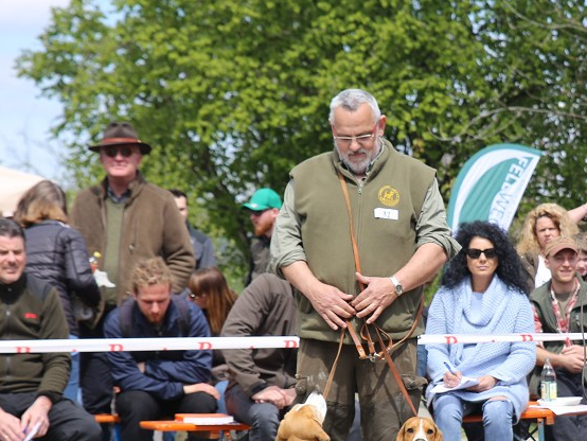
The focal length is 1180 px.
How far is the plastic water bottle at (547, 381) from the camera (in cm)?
893.0
